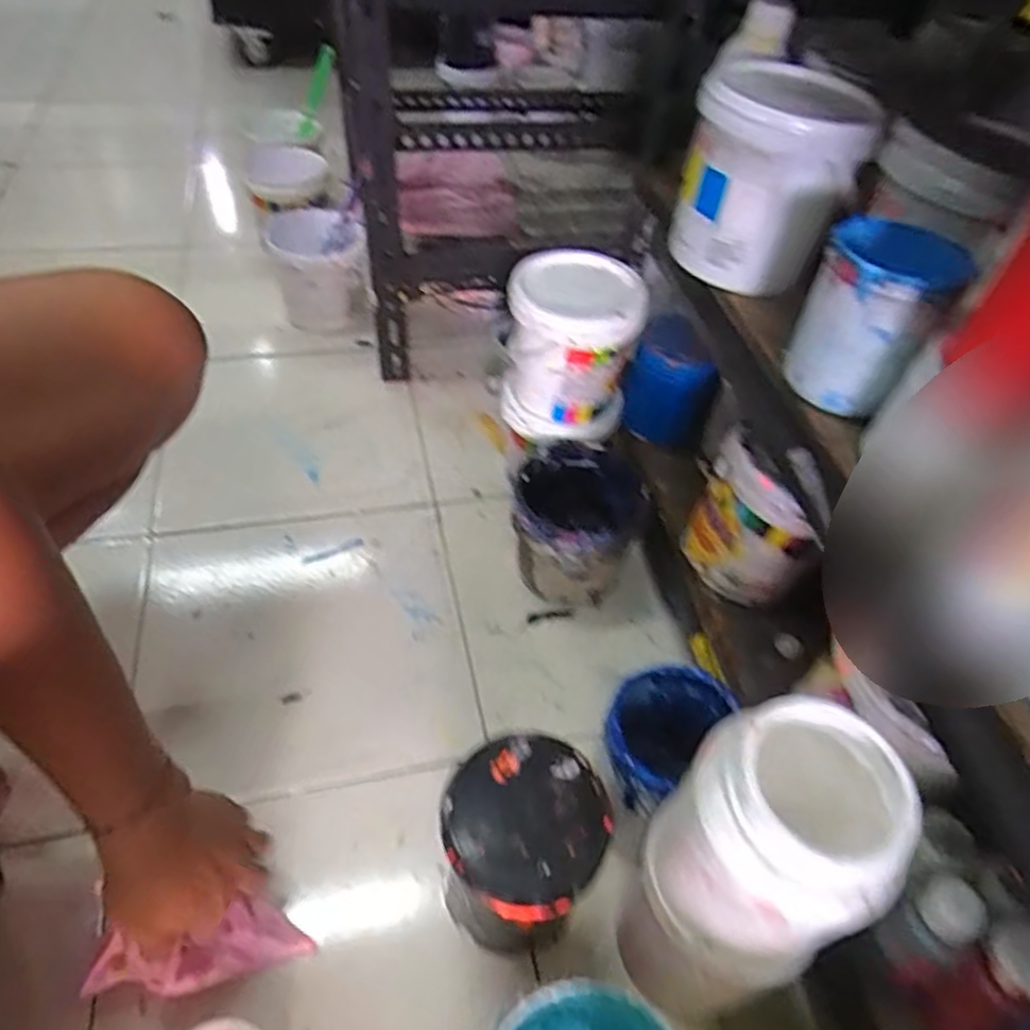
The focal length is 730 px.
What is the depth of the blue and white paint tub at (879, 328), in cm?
43.5
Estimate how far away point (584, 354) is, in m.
0.668
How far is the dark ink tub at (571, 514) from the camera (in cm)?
73.1
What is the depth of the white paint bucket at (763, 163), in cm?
53.9
